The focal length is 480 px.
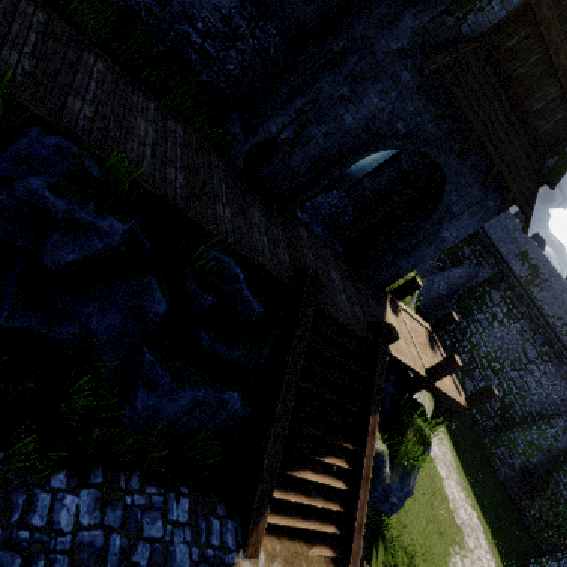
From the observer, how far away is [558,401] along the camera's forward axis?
30.5 m

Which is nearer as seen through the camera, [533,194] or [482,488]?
[533,194]

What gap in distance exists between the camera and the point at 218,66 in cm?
1148

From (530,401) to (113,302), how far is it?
3195 cm

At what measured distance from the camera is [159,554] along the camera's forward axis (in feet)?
23.3

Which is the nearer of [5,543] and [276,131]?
[5,543]

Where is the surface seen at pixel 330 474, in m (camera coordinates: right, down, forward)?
(1.03, 3.75, 10.32)

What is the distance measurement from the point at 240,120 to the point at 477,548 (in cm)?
1972

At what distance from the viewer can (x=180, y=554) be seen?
24.1ft

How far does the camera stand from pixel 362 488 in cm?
1069

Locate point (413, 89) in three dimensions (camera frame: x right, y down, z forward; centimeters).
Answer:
(284, -424, 970)

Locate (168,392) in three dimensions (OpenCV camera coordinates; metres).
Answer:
(-1.55, 1.45, 7.25)

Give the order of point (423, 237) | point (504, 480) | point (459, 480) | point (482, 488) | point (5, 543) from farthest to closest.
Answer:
point (504, 480), point (482, 488), point (459, 480), point (423, 237), point (5, 543)

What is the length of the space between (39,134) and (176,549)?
578cm

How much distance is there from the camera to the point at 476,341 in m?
35.7

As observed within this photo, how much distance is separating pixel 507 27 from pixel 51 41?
8581mm

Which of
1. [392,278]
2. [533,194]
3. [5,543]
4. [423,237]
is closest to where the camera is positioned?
[5,543]

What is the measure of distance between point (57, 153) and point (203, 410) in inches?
173

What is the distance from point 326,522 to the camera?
1010 centimetres

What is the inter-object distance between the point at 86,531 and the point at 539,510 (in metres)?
30.3

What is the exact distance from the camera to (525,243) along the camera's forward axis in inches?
1394

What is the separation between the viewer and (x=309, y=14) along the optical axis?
11.0 meters

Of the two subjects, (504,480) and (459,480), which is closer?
(459,480)
